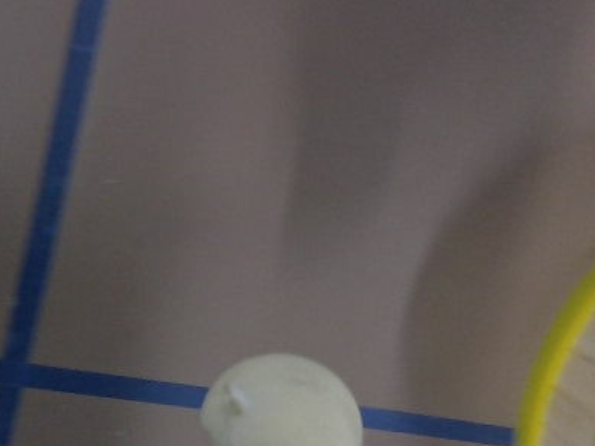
Q1. Is the distance from the camera to the spot at (405,442) greater than the distance to the spot at (172,172)?
(a) No
(b) Yes
A1. b

Q2. Is the distance from the camera to the spot at (184,414) greater than the distance to the spot at (519,385)?
(a) Yes
(b) No
A2. b

Q3. What is the Euclidean distance between the spot at (432,107) and the spot at (172,172)?
(a) 23.8 cm
(b) 10.8 cm
A3. b

Q4. how far the spot at (405,442) from the spot at (470,122)
(a) 39.1 cm
(b) 9.0 cm
(c) 23.9 cm
(d) 14.7 cm
A4. d

Q5. the depth at the spot at (470,122)?
(a) 59.0 cm
(b) 29.8 cm
A5. b

Q6. Distance of the spot at (464,55) from the lens?
(a) 13.3 cm
(b) 29.1 cm
A6. b

